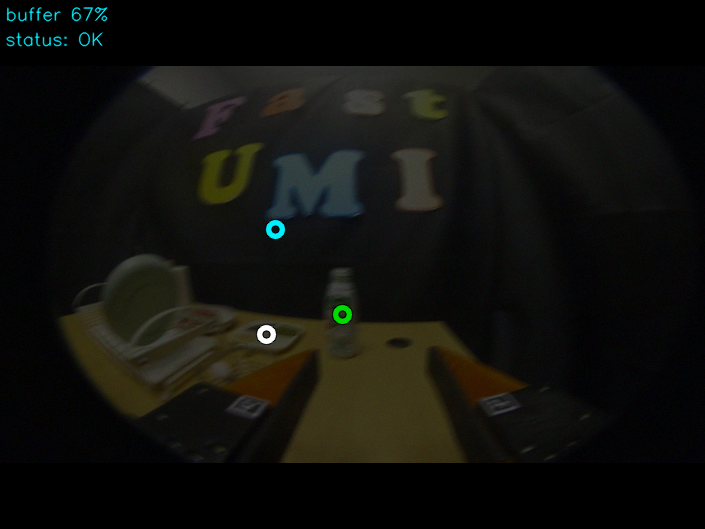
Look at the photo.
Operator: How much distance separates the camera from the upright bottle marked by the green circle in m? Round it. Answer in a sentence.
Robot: The z-distance from the camera to the upright bottle marked by the green circle is 0.40 m.
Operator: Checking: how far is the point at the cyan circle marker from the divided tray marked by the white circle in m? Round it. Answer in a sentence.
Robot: As the crow flies, the point at the cyan circle marker to the divided tray marked by the white circle is 0.44 m.
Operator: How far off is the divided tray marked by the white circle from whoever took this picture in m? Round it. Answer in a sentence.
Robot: The divided tray marked by the white circle appears at a camera distance of 0.48 m.
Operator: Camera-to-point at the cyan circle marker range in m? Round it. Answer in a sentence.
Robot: The distance from the camera to the point at the cyan circle marker is 0.77 m.
